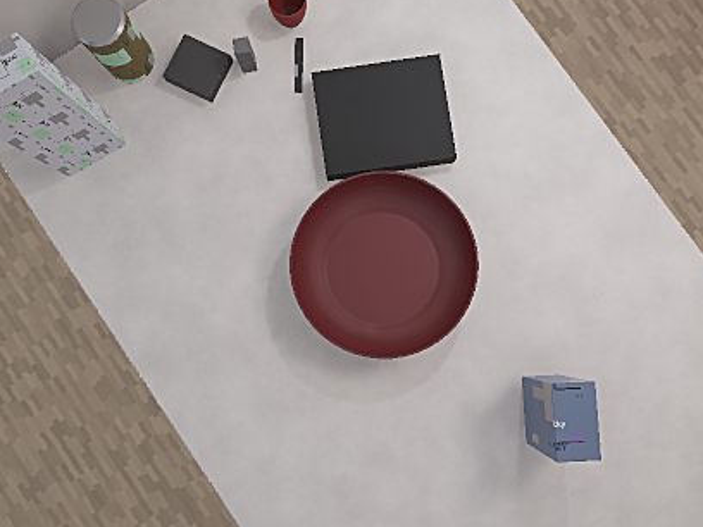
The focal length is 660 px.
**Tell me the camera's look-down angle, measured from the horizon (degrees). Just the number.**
83

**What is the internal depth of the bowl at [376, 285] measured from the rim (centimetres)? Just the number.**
5.3

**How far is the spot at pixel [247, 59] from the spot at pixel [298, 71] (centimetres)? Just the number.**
7.5

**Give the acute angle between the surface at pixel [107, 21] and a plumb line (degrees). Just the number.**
90

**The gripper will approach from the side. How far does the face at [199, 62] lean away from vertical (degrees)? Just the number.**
90

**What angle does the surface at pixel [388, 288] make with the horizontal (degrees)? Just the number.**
0

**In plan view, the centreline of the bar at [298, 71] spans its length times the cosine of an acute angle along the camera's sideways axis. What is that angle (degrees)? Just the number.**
89

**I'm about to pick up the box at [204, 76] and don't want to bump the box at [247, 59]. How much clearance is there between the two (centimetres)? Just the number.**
1.0

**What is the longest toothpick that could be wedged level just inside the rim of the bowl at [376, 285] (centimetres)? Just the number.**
23.2

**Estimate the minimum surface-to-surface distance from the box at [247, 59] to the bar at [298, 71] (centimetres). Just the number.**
5.2

